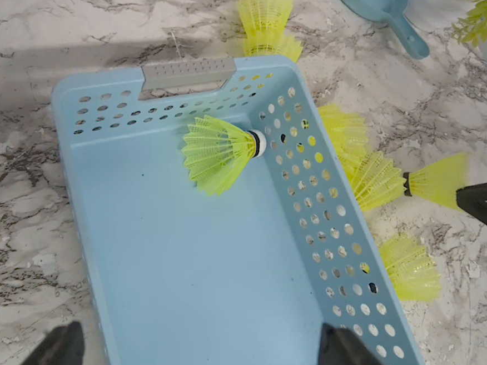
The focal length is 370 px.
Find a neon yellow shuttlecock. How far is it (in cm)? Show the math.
Position in the image: (220, 147)
Edges: (191, 123), (242, 171)
Size in pixels = sqrt((242 - 191)^2 + (171 - 123)^2) = 70 px
Actual size: about 6.4 cm
Depth = focal length * actual size / size in pixels = 370 * 6.4 / 70 = 33.8 cm
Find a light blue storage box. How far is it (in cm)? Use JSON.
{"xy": [220, 277], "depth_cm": 31.6}
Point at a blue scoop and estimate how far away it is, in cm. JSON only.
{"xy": [377, 6], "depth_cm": 55.2}
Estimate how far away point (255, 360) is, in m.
0.302
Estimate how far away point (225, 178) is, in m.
0.326
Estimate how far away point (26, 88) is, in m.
0.313
